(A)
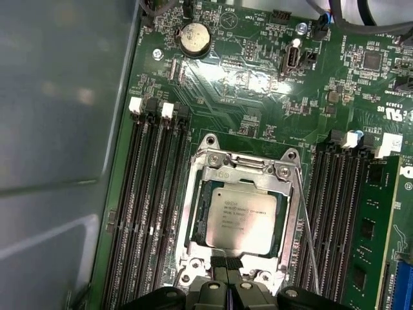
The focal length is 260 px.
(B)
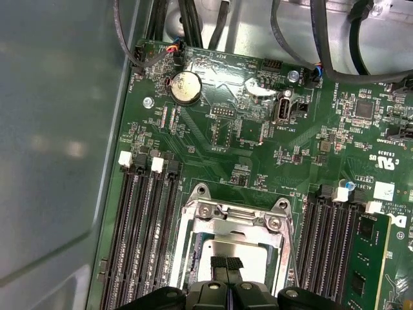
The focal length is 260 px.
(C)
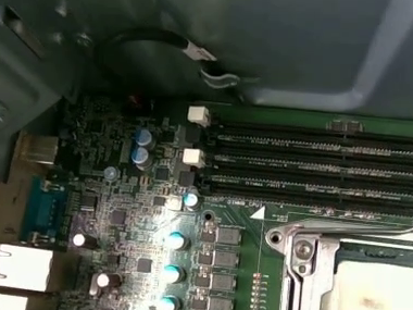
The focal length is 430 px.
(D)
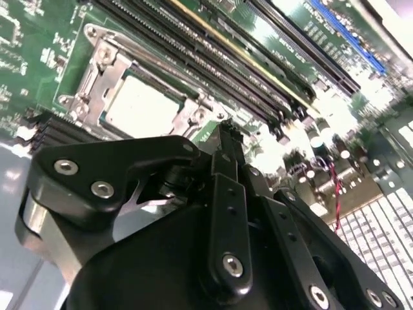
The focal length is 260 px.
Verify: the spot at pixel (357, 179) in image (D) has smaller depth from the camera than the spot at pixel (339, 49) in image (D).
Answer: no
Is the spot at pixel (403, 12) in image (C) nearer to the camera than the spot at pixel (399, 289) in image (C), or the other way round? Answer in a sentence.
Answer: It looks like the spot at pixel (403, 12) in image (C) is nearer.
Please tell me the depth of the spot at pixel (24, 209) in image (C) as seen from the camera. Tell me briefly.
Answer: Around 7.8 in.
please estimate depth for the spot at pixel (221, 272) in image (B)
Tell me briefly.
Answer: Close to 4.9 in.
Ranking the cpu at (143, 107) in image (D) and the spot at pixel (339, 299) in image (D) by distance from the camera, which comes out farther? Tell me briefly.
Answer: The cpu at (143, 107) in image (D) is further away.
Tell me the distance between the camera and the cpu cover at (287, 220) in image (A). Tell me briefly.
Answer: Maybe 6.7 in.
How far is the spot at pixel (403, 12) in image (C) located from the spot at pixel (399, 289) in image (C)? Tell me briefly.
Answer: Just about 4.3 in.
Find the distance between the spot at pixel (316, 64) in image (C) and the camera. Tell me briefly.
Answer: 7.0 in from the camera.
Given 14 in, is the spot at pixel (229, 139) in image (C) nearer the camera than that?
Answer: yes
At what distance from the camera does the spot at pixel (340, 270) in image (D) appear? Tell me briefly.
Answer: Its depth is about 3.4 in.
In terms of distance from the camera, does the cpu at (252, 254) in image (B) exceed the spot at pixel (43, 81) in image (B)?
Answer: yes
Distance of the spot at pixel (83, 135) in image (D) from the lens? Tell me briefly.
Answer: Close to 7.7 in.
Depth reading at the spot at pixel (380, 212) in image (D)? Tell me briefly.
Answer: 6.8 in.
